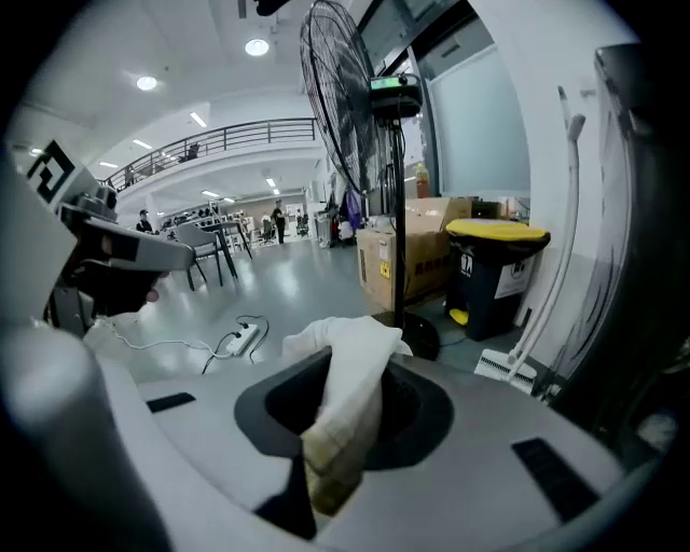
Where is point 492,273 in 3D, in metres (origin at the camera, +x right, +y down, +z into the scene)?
(0.583, 0.008, 0.542)

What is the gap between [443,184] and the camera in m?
1.328

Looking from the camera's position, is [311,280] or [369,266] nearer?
[369,266]

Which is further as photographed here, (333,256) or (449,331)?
(333,256)

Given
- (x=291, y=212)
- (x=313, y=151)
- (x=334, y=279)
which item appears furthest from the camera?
(x=291, y=212)

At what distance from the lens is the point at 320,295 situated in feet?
4.277

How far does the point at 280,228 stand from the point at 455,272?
204.49 inches

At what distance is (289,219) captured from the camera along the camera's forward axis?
549.9cm

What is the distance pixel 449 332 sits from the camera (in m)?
0.758

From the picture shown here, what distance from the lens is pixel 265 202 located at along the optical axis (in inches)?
205.28

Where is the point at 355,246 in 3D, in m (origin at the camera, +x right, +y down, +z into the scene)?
(0.116, -0.485, 3.116)

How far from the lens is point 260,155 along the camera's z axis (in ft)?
12.448

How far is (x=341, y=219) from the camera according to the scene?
3116 millimetres

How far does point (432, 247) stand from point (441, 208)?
0.262 m

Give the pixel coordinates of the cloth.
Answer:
(350, 371)

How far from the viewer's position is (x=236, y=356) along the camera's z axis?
2.259 feet

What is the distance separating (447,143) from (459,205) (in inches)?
30.66

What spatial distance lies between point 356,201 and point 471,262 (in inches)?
98.14
